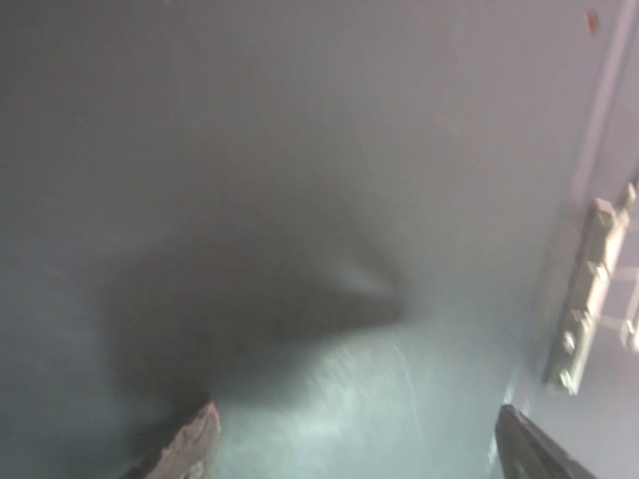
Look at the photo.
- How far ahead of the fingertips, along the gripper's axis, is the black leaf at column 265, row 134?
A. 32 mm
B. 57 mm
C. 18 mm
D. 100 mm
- A.
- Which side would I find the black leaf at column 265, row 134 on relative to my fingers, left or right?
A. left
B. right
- A.
